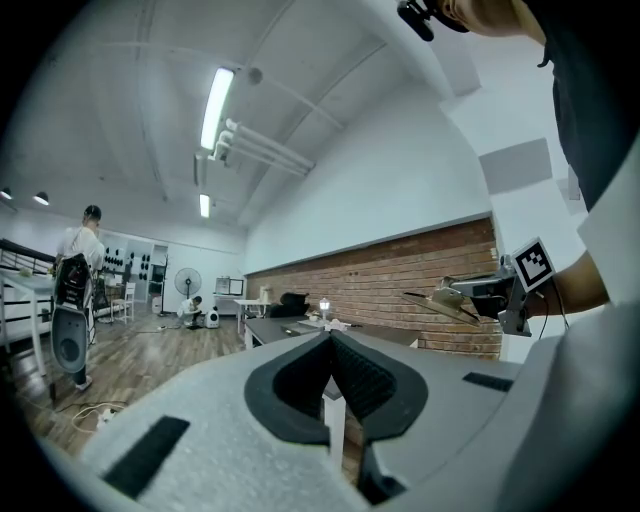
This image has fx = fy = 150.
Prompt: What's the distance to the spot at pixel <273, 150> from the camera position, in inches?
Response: Roughly 69.1 inches.

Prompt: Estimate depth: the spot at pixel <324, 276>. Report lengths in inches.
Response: About 66.5 inches.

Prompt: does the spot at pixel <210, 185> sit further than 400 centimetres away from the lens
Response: No

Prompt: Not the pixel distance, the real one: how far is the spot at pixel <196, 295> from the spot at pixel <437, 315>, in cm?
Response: Estimated: 529.0 centimetres.

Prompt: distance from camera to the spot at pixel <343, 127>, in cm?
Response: Depth: 160.6 centimetres.

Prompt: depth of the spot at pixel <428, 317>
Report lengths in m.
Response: It's about 0.839 metres away.

